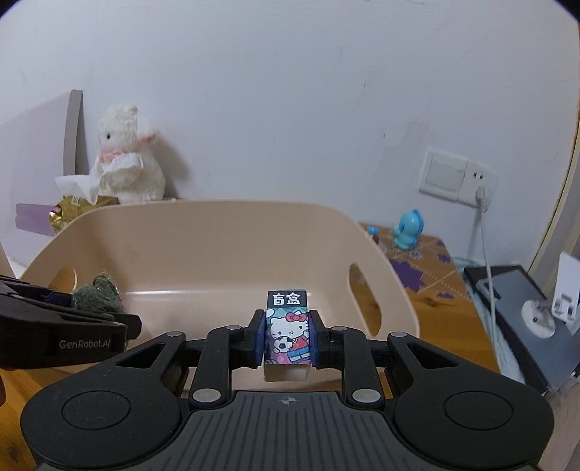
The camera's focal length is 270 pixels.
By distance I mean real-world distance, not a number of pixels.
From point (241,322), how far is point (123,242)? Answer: 0.159 meters
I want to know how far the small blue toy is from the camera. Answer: 0.421 meters
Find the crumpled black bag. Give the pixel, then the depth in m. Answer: crumpled black bag not found
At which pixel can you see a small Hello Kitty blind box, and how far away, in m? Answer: (288,325), 0.122 meters
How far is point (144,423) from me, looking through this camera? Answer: 0.043 meters
